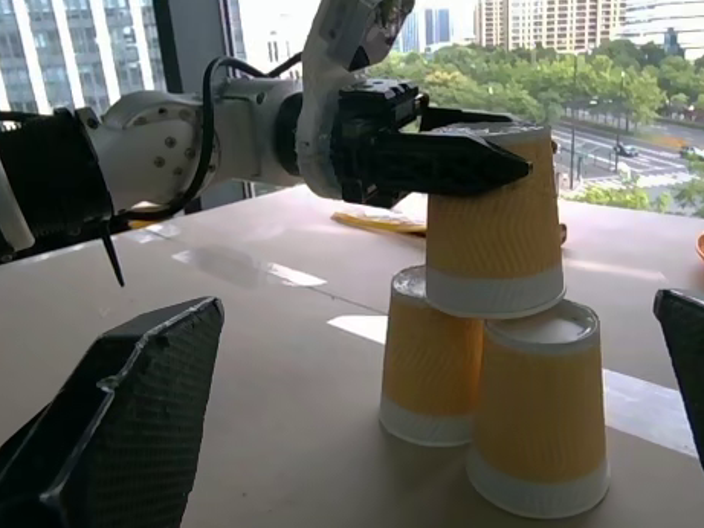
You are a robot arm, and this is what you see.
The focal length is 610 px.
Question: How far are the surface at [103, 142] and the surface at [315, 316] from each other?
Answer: approx 24.1 centimetres

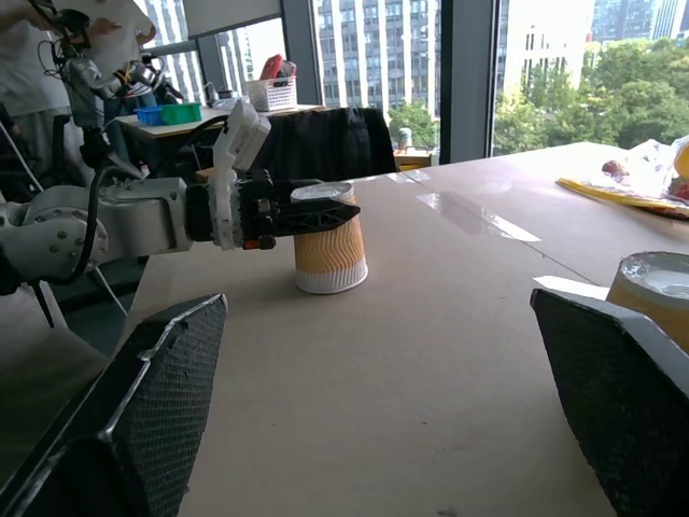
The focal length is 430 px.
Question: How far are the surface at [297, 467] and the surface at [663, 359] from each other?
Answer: approx 19.9 centimetres

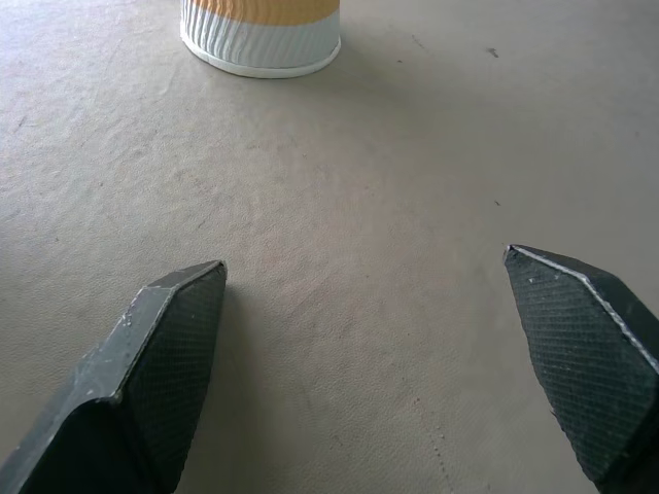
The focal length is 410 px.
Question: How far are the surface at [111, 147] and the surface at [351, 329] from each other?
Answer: approx 9.2 centimetres

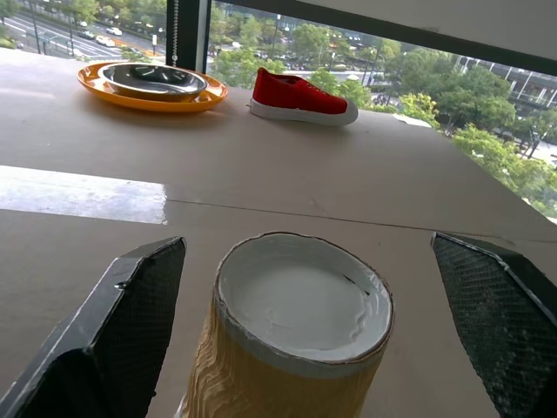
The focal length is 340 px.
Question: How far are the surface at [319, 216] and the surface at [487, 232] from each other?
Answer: approx 18.6 centimetres

